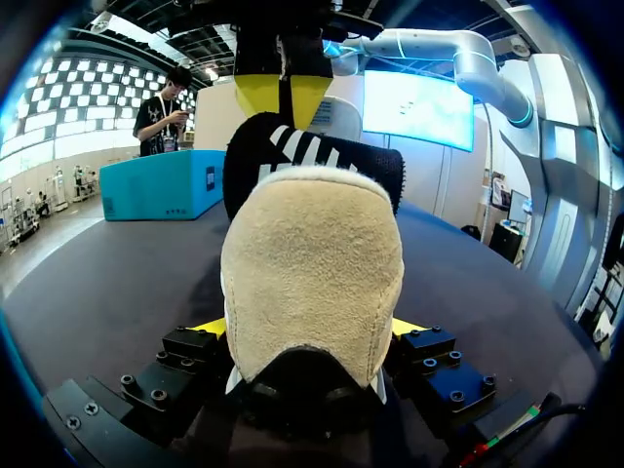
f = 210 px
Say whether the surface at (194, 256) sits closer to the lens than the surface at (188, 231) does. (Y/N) Y
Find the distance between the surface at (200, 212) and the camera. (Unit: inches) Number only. 15.5
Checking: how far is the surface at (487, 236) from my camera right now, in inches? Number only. 77.9
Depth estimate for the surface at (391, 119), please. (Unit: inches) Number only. 59.2
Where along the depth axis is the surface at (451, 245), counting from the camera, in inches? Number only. 13.5
